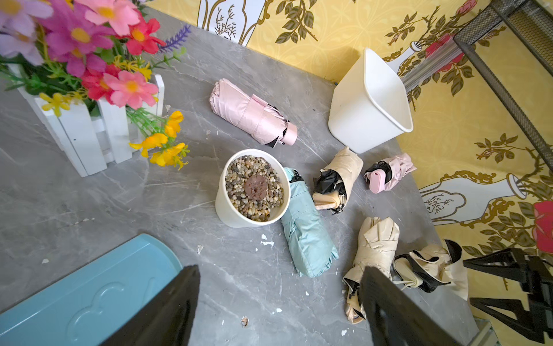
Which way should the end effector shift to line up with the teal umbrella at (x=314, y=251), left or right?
right

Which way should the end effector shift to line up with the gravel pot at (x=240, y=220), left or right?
left

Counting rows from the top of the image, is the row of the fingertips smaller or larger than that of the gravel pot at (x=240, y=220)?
larger

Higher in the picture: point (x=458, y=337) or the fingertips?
the fingertips

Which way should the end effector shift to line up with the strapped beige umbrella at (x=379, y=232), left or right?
right

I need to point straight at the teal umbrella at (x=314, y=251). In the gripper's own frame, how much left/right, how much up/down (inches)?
right: 2.1 inches, down: 5.6 inches

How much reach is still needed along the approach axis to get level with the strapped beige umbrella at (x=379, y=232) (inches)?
8.4 inches

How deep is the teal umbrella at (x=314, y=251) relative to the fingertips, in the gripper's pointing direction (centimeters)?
13.9 centimeters

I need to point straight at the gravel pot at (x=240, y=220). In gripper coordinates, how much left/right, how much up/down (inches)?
left: 1.6 inches, down: 2.3 inches

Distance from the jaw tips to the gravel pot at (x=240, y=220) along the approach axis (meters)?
0.106 meters

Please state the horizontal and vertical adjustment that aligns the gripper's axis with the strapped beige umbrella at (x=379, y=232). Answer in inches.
right: 7.6 inches, down: 7.1 inches

